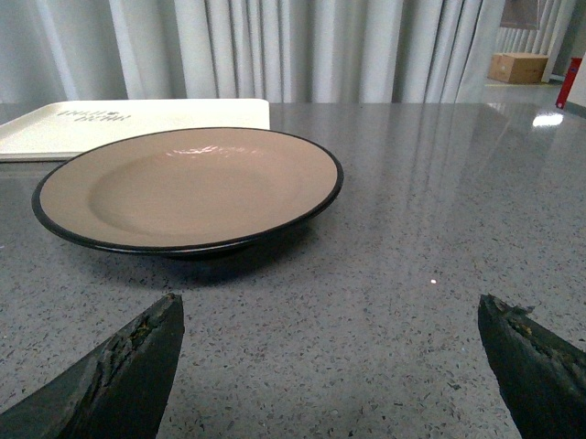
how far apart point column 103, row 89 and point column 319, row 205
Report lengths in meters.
about 0.652 meters
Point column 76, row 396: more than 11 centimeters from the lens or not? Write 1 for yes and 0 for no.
0
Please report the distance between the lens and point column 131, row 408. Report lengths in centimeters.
about 7.5 centimeters
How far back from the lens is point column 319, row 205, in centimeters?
about 23.5 centimeters
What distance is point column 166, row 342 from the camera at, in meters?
about 0.088 meters
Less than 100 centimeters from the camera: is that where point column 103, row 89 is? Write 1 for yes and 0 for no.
1
